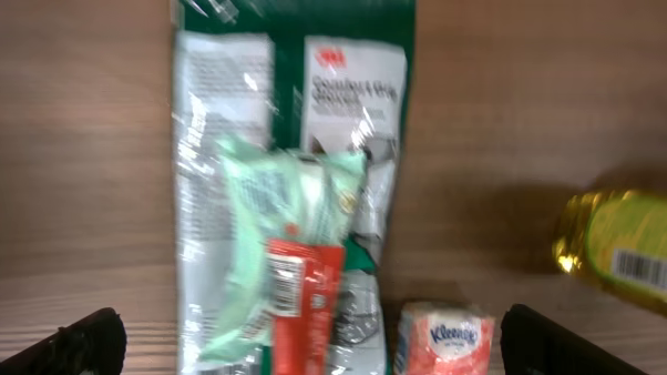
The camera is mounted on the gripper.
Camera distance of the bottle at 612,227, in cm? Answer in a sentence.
From the viewpoint of this photo, the bottle at 612,227 is 20.7 centimetres away.
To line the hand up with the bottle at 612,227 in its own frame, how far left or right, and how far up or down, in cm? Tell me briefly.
It's 17.5 centimetres to the right and 3.4 centimetres down.
